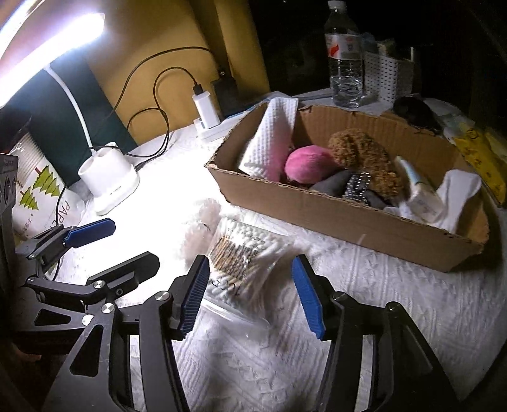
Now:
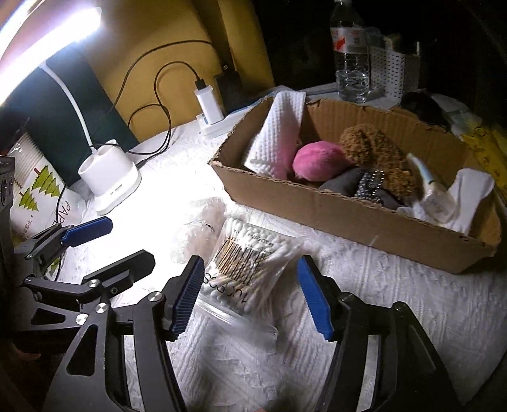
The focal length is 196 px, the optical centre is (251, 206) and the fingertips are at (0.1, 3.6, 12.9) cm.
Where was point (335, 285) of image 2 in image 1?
[329, 285]
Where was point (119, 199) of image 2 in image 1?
[118, 200]
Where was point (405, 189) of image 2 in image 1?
[390, 190]
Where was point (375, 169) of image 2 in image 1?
[361, 171]
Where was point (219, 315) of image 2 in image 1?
[214, 309]
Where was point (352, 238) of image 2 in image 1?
[341, 237]
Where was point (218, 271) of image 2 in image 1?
[213, 266]
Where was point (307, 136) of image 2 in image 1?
[299, 141]
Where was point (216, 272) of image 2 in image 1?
[211, 267]
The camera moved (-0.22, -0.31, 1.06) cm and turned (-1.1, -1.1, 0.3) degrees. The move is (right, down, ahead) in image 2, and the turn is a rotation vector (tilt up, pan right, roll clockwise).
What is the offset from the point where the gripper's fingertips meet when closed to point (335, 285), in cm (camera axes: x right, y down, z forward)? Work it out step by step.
In image 1: (329, 285)
Lens distortion: too large to triangulate
Depth ≈ 8.6 cm
Right of the camera ≈ 4.3 cm
Down from the camera ≈ 4.0 cm
From the fingertips = (right, down, depth) − fingertips = (4.3, 4.0, 8.6) − (0.1, 3.6, 12.9) = (4.2, 0.4, -4.3) cm
Would closing now pinch that exact spot? maybe
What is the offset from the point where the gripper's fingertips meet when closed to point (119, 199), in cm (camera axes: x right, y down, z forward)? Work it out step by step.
In image 1: (118, 200)
Lens distortion: too large to triangulate
Depth ≈ 26.3 cm
Right of the camera ≈ -21.1 cm
Down from the camera ≈ -1.2 cm
From the fingertips = (right, down, depth) − fingertips = (-21.1, -1.2, 26.3) − (0.1, 3.6, 12.9) = (-21.2, -4.8, 13.4) cm
Would closing now pinch that exact spot? no
